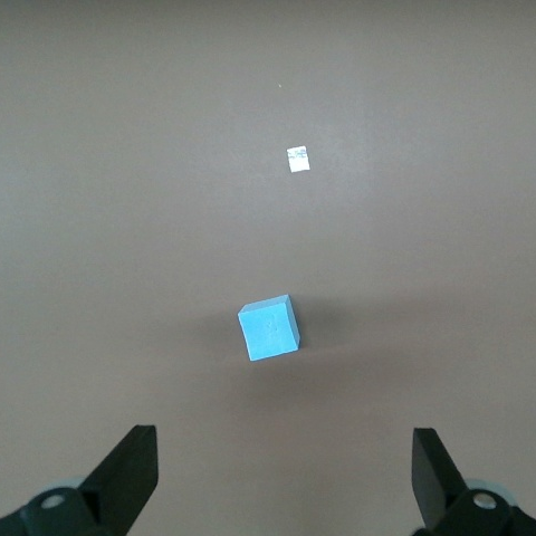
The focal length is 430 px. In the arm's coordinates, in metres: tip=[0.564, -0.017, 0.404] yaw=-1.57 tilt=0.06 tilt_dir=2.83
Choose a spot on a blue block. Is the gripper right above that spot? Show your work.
Blue block: pixel (269, 326)
Where the gripper would land: (311, 274)
Offset right in the image: about -0.051 m
Offset up in the image: about -0.055 m
Image right, in the arm's axes = (cos(yaw), sin(yaw)) = (cos(-1.57), sin(-1.57)) = (0.001, -1.000)
Image up, in the arm's axes = (-sin(yaw), cos(yaw)) = (1.000, 0.001)
Move = offset right * image right + offset up * image up = -0.051 * (0.001, -1.000) + (-0.055) * (1.000, 0.001) = (-0.055, 0.051) m
New position = tip + move = (0.564, -0.017) + (-0.055, 0.051) = (0.509, 0.034) m
Length of the move = sqrt((-0.055)^2 + 0.051^2) = 0.075 m
Lined up (within 0.02 m)? 0.075 >= 0.02, so no
